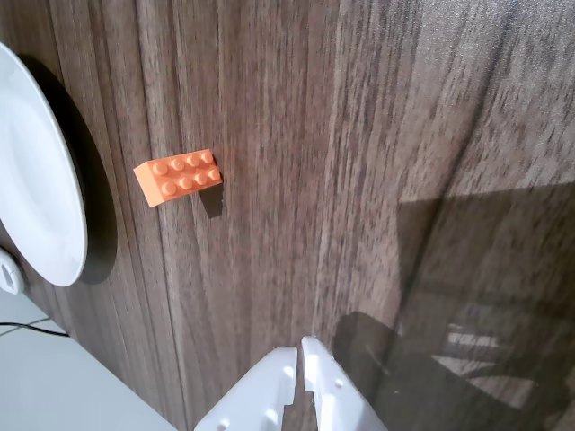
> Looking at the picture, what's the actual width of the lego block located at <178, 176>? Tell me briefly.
Close to 1.6 centimeters.
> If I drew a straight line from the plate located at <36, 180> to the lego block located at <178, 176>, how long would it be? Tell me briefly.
About 20.9 centimeters.
